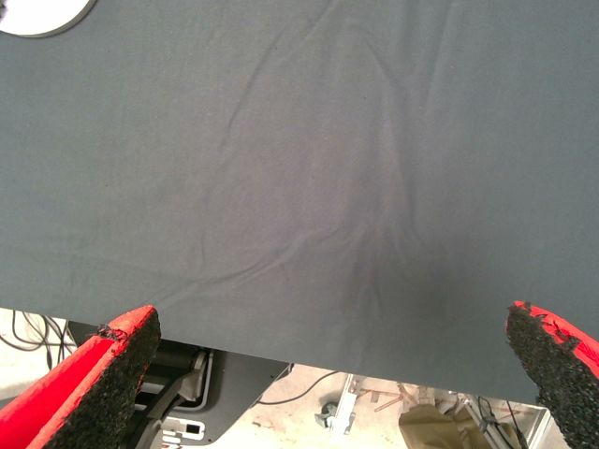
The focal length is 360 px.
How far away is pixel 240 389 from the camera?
39.60 inches

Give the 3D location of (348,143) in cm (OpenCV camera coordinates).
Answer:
(3.8, -6.7, 31.7)

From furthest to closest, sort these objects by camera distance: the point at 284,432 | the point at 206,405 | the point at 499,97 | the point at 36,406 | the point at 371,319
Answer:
the point at 284,432
the point at 206,405
the point at 371,319
the point at 499,97
the point at 36,406

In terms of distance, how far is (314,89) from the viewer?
308 mm

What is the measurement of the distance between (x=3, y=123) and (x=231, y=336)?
280 mm

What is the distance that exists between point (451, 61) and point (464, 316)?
23.7 cm

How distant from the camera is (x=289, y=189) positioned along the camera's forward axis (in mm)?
325

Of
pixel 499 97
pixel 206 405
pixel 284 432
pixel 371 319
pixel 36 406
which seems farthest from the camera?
pixel 284 432

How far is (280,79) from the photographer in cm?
30.6

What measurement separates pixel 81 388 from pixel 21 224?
0.345m

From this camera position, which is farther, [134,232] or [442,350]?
[442,350]

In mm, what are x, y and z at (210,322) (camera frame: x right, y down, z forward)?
(-93, 101, 352)

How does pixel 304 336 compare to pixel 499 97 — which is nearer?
pixel 499 97

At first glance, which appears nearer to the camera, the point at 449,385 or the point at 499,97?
the point at 499,97

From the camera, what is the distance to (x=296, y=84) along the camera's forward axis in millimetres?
307

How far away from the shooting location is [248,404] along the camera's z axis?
1.015 meters

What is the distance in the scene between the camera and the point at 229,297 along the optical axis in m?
0.347

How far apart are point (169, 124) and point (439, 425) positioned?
1.187m

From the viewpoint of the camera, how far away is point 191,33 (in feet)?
0.978

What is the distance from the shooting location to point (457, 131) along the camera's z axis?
12.41 inches

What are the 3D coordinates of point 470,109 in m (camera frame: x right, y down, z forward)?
(0.144, -0.095, 0.312)

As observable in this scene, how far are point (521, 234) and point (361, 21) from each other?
240 mm

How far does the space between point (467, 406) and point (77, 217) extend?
133.1 centimetres
